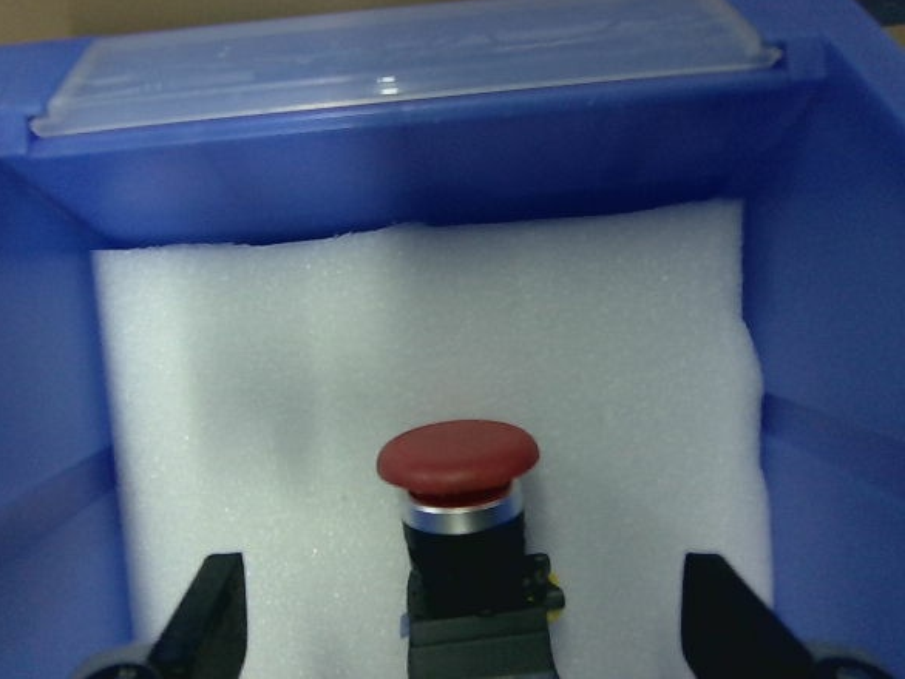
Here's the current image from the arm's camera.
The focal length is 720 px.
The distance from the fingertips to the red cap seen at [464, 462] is 0.024 m.
